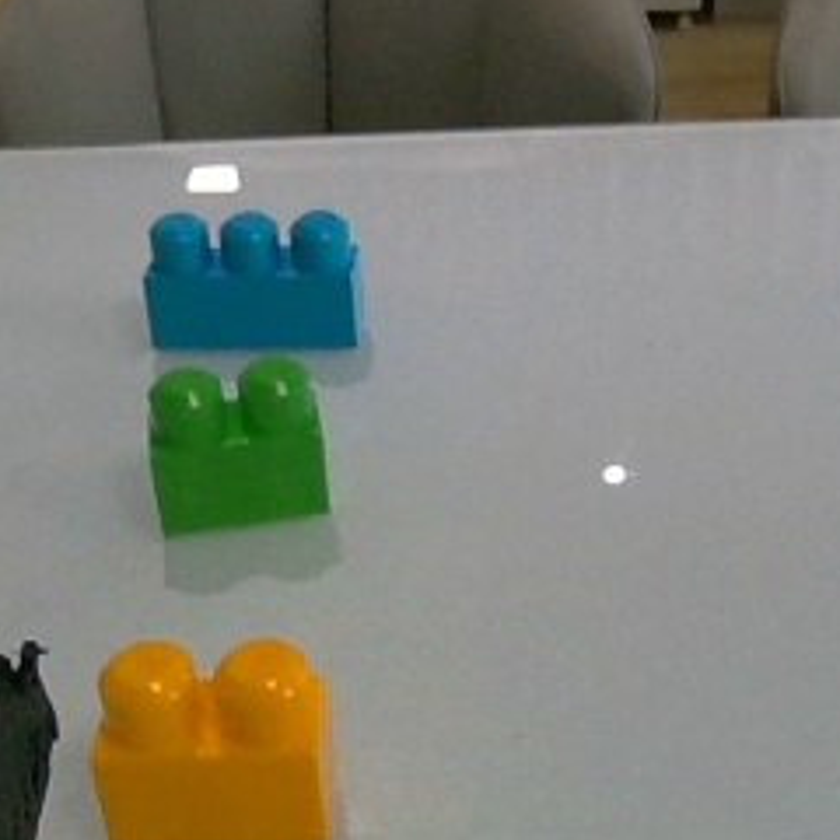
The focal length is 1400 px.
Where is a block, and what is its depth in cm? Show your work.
Pixel: (208, 764)
Opposite edges: (96, 743), (330, 743)
Size in pixels = 330 − 96 = 234 px
True size ≈ 6.4 cm
Depth = focal length × true size / size in pixels = 1400 × 6.4 / 234 = 38.3 cm
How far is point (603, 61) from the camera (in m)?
0.94
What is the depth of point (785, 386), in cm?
60.5
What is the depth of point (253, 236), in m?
0.61
